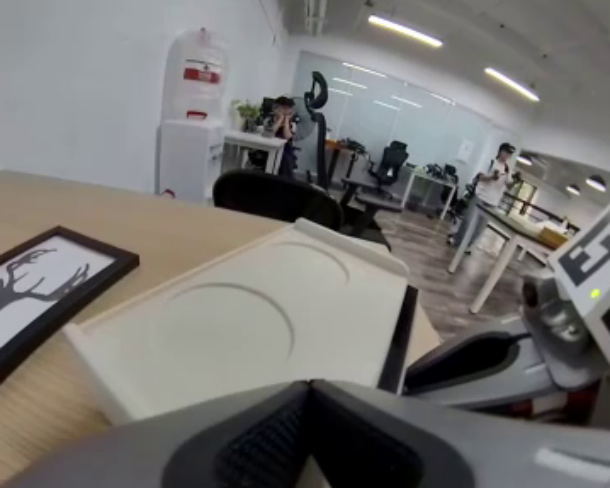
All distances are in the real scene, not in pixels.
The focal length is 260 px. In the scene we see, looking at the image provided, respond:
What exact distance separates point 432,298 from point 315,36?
4.687 m

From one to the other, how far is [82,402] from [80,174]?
0.978 metres

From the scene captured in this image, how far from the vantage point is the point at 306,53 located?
159.70 inches

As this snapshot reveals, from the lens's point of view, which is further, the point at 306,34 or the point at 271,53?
the point at 306,34

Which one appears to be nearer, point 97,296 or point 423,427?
point 423,427

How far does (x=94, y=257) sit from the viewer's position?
0.795 feet

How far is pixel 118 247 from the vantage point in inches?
11.37

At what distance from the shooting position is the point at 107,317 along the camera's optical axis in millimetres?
113

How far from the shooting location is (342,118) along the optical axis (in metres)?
4.497

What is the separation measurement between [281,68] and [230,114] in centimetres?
271.4

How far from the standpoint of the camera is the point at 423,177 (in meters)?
4.630

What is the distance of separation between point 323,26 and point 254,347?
5.437m

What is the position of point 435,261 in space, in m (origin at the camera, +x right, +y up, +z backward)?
(1.455, -0.177, -2.670)

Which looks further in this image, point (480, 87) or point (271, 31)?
point (480, 87)

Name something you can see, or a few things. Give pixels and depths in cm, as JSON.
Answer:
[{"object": "box lid", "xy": [238, 320], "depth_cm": 14.3}]

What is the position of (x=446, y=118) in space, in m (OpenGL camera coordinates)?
(2.758, 2.495, -4.439)

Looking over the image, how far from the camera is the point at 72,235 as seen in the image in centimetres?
26.3

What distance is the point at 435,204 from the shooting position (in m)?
4.854
